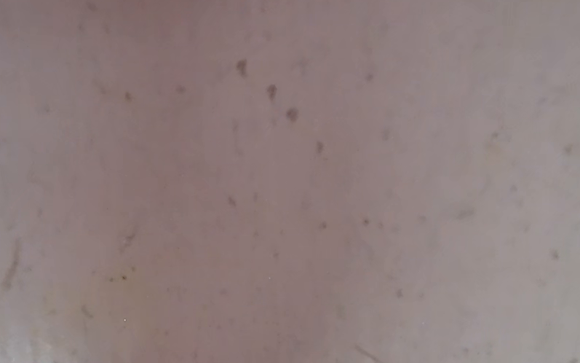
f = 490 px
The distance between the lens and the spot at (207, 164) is 0.09 m.
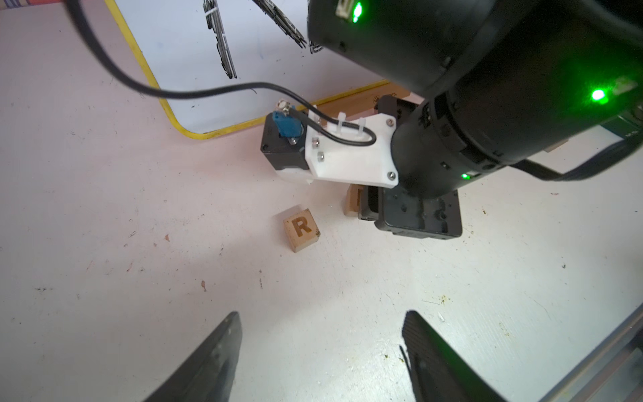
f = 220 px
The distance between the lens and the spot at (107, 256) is 0.22 m.
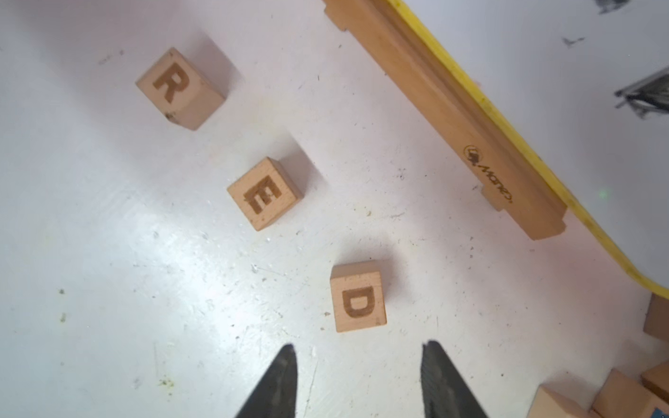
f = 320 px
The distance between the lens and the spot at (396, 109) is 0.21 m.
